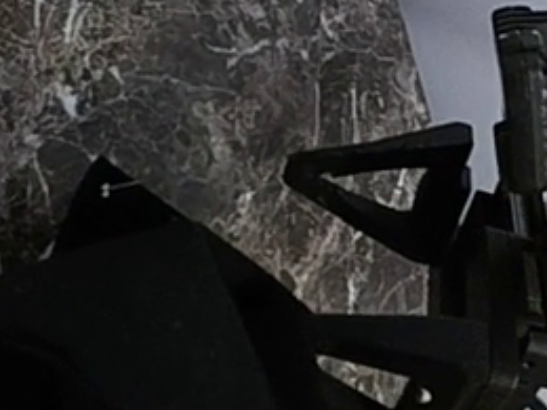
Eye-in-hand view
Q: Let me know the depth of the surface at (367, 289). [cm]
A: 46.9 cm.
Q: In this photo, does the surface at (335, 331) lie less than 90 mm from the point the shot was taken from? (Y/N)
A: N.
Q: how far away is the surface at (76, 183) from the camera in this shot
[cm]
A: 26.5 cm.
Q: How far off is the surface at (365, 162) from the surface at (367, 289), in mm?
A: 190 mm.
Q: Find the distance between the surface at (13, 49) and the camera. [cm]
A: 24.4 cm.
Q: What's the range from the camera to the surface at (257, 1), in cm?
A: 38.9 cm.
